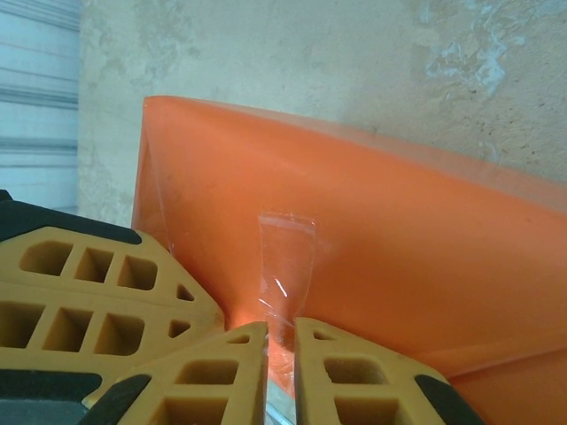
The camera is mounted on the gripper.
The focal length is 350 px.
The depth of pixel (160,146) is 4.7 inches.
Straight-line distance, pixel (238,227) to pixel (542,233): 2.8 inches.
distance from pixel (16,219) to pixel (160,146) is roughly 1.8 inches
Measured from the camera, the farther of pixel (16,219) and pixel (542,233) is pixel (16,219).
